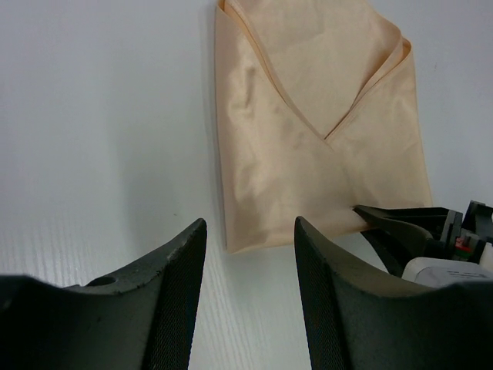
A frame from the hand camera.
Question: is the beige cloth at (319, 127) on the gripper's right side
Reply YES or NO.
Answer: YES.

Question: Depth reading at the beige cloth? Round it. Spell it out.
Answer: Thirty centimetres.

